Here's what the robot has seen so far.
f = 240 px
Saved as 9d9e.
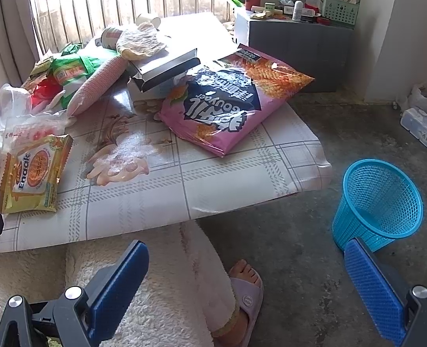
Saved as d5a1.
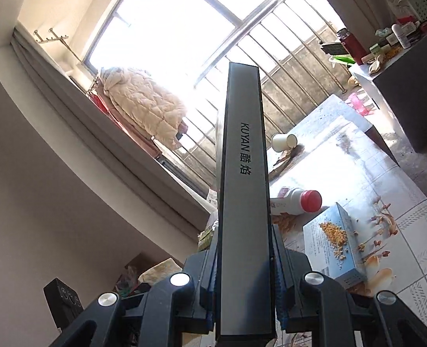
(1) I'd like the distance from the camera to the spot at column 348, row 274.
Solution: 22.8cm
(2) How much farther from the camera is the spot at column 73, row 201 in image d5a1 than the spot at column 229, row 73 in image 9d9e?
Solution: 107.9cm
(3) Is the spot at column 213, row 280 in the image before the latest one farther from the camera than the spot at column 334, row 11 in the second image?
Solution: no
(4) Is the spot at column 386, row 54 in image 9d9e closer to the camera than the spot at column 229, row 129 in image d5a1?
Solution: no
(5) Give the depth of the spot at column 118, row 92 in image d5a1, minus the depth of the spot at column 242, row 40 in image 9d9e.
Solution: 89.8cm
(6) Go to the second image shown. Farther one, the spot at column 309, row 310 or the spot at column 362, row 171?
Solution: the spot at column 362, row 171
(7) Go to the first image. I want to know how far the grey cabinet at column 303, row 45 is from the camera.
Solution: 100.8cm
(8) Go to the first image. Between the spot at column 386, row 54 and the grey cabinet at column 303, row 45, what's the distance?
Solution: 48.2cm
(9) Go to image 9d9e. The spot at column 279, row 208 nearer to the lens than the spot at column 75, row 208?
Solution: no
